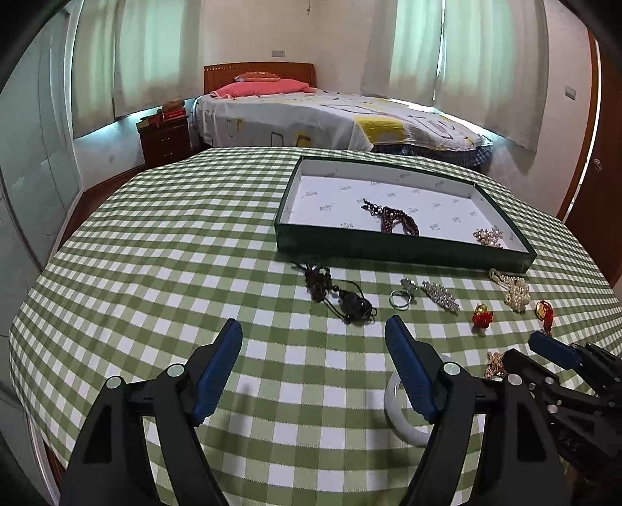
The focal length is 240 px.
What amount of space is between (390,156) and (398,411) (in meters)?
0.593

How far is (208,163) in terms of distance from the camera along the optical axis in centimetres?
44.6

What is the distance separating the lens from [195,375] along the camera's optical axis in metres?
0.070

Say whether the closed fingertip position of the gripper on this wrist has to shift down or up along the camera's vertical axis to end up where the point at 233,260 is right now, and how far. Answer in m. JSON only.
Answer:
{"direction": "up", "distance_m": 0.035}

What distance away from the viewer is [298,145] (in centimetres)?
79.4

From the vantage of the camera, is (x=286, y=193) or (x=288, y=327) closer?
(x=288, y=327)

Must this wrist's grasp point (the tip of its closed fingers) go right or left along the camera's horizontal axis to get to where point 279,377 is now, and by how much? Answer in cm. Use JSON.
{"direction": "left", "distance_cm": 2.3}

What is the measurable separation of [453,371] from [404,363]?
0.078 feet

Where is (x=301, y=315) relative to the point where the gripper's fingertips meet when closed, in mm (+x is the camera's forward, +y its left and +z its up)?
(56, 10, -9)

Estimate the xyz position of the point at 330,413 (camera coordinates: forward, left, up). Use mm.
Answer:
(129, -10, -97)

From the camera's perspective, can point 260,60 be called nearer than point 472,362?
No

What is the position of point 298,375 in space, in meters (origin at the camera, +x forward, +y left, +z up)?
(0.149, 0.011, -0.078)

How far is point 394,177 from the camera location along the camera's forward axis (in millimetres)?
378

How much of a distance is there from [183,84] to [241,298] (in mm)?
2449

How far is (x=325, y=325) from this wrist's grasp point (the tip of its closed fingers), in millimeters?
53

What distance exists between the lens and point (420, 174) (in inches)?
14.57

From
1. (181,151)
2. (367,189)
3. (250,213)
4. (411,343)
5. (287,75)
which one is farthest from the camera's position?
(287,75)

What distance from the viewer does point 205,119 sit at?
5.079 feet

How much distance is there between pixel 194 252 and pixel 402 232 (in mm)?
244

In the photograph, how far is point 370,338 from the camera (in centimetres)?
17.3

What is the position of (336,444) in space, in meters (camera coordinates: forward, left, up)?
(0.113, -0.014, -0.111)

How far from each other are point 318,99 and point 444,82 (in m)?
1.051

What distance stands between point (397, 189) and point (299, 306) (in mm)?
280

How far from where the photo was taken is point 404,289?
210mm

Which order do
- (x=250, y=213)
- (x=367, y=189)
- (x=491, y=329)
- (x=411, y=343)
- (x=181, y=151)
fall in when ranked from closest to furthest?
(x=411, y=343), (x=491, y=329), (x=250, y=213), (x=367, y=189), (x=181, y=151)

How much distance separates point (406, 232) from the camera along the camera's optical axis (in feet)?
0.905

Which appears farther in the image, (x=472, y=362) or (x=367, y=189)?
(x=367, y=189)
